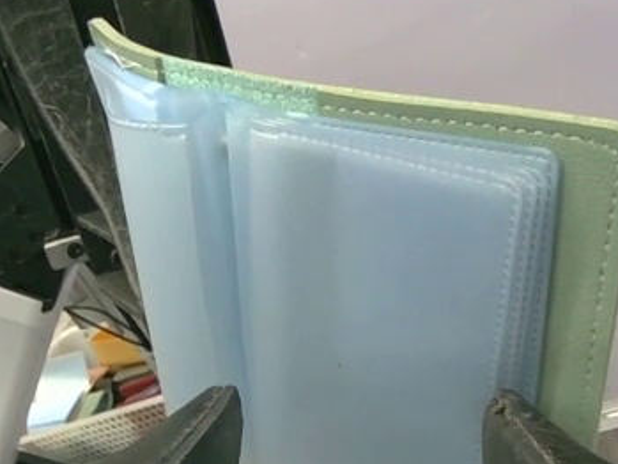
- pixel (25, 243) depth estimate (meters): 0.35
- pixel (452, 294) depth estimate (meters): 0.14
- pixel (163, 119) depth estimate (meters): 0.16
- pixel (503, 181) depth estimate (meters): 0.13
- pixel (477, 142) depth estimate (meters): 0.13
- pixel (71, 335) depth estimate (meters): 1.22
